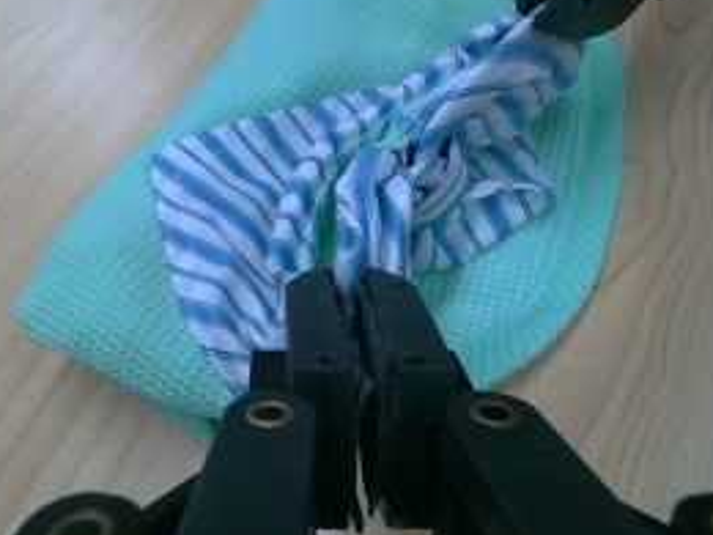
Q1. Compute the depth of the green cloth at (113, 286) in camera coordinates. (Unit: mm) Answer in JSON.
A1. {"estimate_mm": 139}

Q2. what depth is the striped cloth at (250, 204) at
(Unit: mm) Answer in JSON.
A2. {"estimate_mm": 154}

Q3. Report the depth value at the spot at (558, 50). (Unit: mm) Answer in JSON.
A3. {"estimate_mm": 141}

Q4. Find the depth of the spot at (484, 9). (Unit: mm) Answer in JSON.
A4. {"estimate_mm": 204}

Q5. Is the spot at (281, 78) less than 89 mm out from the lens? Answer in JSON.
A5. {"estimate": false}

Q6. Give the 3D distance separating the green cloth at (113, 286) and the striped cloth at (250, 204). (Unit: mm) Answer in JSON.
A6. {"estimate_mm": 41}

Q7. Camera distance of the spot at (409, 1)? (Unit: mm) Answer in JSON.
A7. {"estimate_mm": 197}

